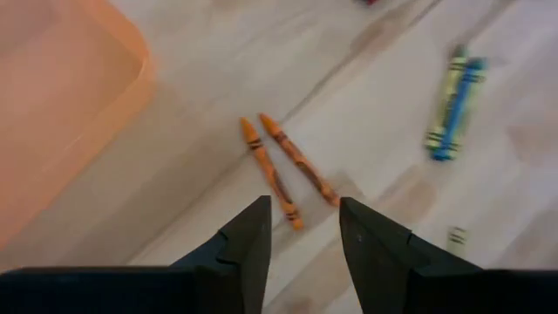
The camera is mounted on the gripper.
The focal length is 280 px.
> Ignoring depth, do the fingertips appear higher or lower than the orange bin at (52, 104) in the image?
lower
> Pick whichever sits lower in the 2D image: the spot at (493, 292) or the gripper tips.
the spot at (493, 292)
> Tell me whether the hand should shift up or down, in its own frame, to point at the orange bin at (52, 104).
up
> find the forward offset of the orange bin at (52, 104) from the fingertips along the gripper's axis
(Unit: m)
0.082
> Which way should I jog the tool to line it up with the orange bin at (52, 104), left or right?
left
